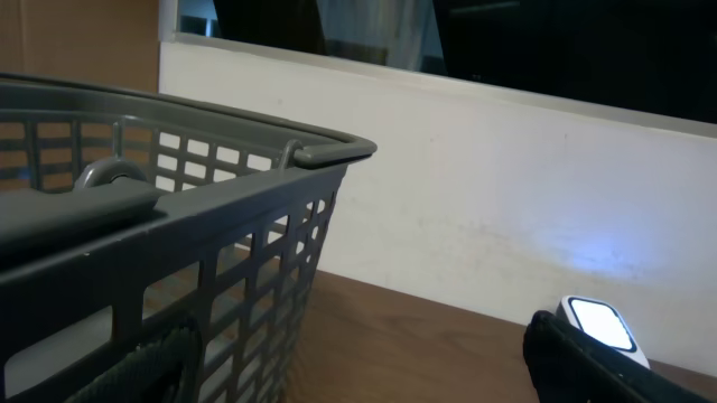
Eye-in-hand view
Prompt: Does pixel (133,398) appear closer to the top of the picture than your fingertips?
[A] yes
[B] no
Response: B

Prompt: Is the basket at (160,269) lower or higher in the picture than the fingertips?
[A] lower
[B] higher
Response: B

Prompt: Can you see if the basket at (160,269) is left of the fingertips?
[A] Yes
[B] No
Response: A

